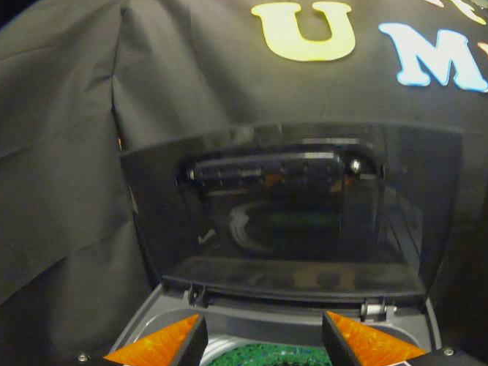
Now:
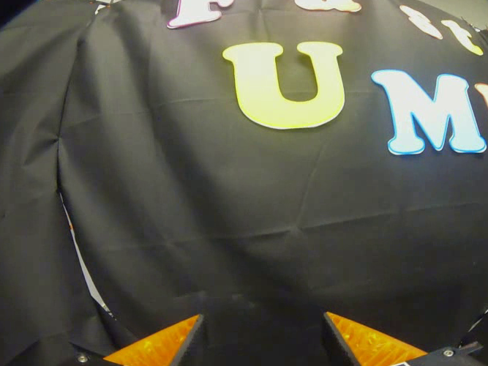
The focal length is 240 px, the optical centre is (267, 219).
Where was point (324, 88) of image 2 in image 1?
[337, 33]
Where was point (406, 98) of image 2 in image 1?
[410, 44]
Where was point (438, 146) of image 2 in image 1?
[443, 82]
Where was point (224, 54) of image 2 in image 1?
[252, 11]
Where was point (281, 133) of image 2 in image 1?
[303, 64]
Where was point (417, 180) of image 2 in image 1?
[425, 105]
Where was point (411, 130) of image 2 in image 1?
[417, 67]
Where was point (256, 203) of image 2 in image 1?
[283, 116]
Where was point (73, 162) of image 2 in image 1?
[125, 89]
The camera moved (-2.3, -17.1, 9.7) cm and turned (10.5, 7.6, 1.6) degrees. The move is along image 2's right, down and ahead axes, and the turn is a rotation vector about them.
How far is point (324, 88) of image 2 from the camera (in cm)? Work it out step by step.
In image 1: (337, 33)
Lens distortion: too large to triangulate
Estimated depth ≈ 52.9 cm
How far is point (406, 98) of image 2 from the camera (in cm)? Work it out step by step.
In image 1: (410, 44)
Lens distortion: too large to triangulate
Estimated depth ≈ 51.7 cm
